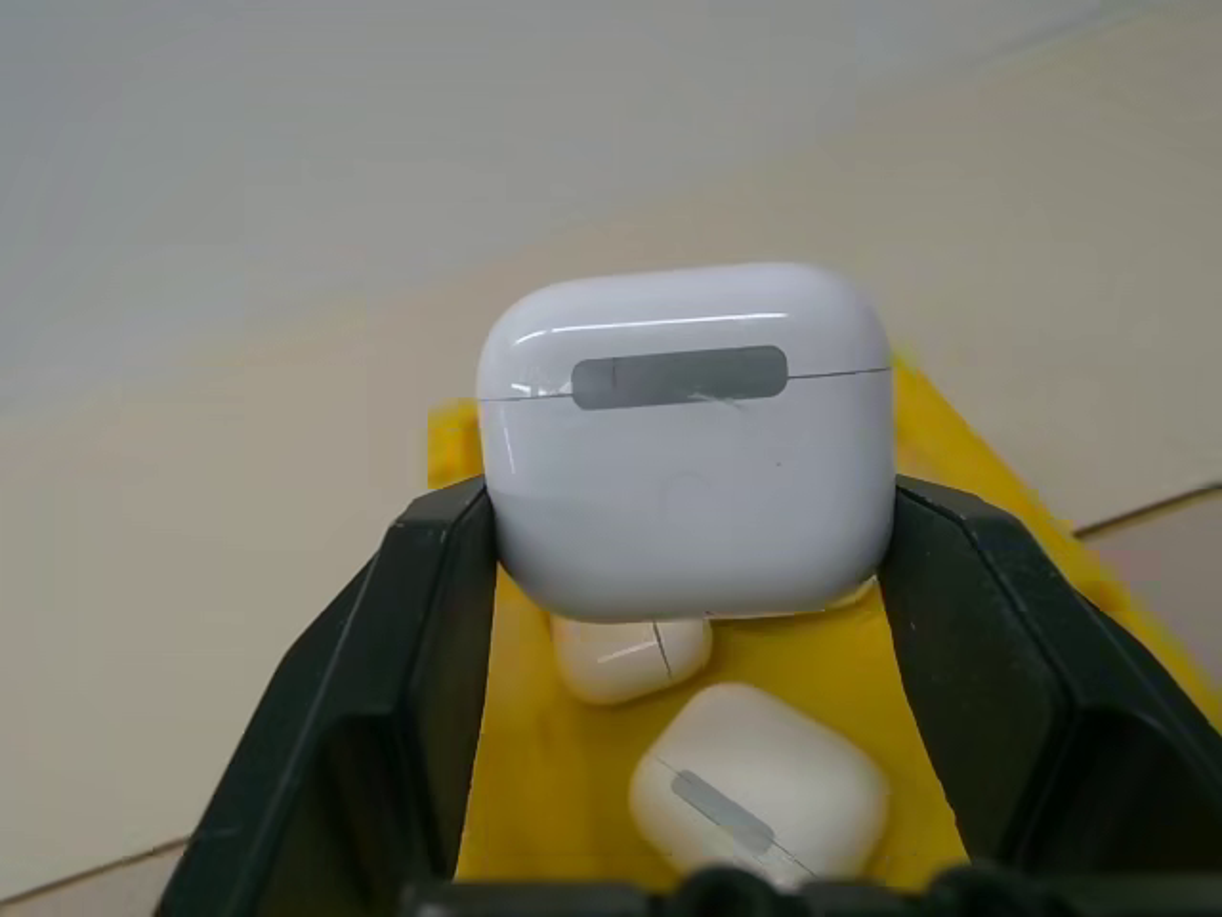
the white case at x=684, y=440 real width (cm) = 4.7
